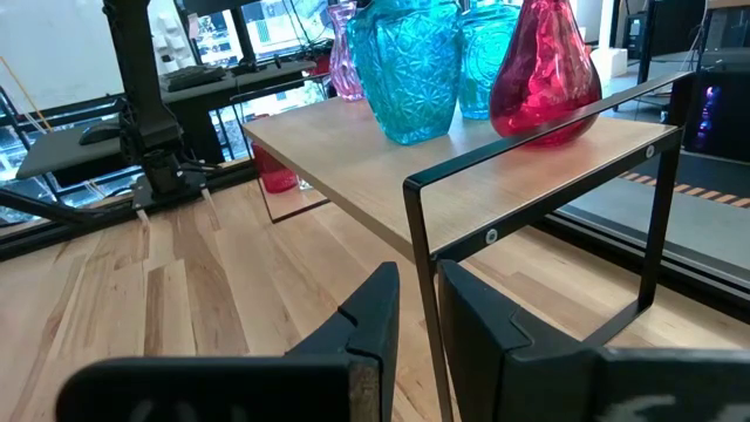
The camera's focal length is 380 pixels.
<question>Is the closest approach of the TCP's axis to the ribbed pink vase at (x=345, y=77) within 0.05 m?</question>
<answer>No.</answer>
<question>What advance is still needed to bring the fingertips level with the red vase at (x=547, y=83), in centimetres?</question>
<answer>14.4</answer>
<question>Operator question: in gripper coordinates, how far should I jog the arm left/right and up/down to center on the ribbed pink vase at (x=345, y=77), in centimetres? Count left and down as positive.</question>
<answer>5.8, -4.5</answer>
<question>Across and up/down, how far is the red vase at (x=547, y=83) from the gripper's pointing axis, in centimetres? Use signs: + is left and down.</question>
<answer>-8.8, -4.7</answer>
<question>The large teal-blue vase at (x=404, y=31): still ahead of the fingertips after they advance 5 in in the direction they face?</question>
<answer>Yes.</answer>
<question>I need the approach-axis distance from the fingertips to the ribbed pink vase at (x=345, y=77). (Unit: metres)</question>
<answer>0.406</answer>
